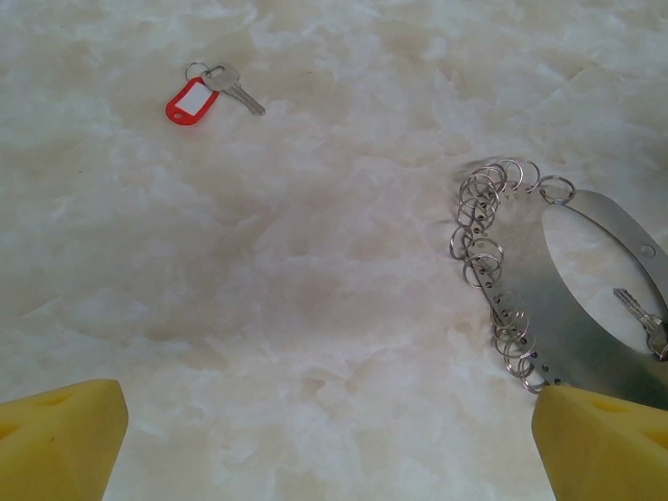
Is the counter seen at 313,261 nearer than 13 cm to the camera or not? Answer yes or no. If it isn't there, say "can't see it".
no
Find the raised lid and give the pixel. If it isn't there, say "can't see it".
can't see it
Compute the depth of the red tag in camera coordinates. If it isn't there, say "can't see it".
28.1 cm
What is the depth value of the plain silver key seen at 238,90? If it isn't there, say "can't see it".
28.9 cm
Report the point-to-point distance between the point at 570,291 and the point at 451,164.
11.3 cm
